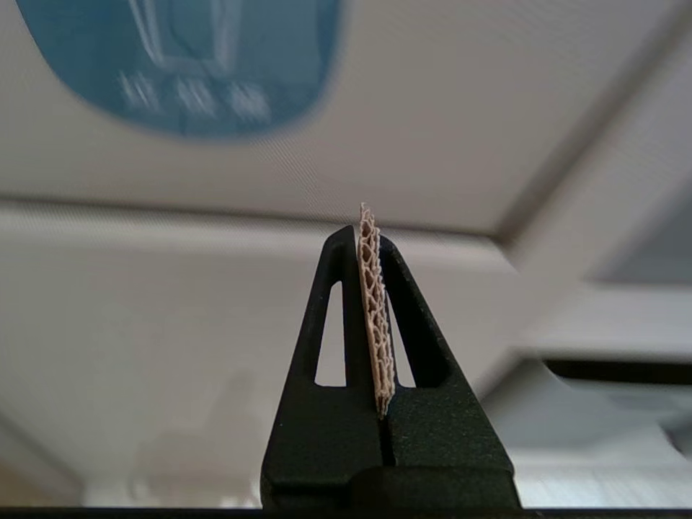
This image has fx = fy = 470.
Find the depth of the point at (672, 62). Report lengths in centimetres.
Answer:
17.3
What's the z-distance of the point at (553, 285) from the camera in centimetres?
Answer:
29.9
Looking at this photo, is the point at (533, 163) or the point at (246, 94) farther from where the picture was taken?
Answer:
point at (533, 163)
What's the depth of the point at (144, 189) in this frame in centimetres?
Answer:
20.5
